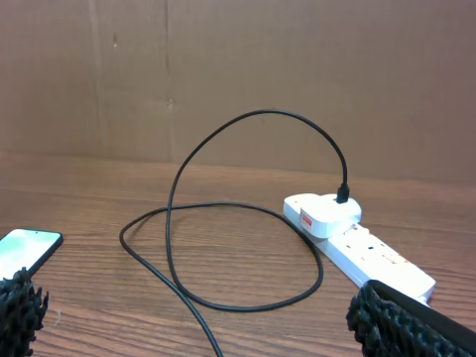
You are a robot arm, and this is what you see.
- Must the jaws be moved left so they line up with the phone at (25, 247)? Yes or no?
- Yes
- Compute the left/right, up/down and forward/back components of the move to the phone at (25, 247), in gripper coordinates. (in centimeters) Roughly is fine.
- Move 22 cm left, 17 cm down and 25 cm forward.
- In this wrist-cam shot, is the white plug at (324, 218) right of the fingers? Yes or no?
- Yes
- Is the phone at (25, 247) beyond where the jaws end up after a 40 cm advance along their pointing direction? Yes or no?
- No
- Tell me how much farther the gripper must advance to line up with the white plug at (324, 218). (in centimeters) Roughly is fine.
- 25 cm or so.
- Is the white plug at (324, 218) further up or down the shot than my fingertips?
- In the shot, the white plug at (324, 218) appears further up.
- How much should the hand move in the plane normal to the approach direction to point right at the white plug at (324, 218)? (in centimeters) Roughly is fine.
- It's 14 cm right and 13 cm down.
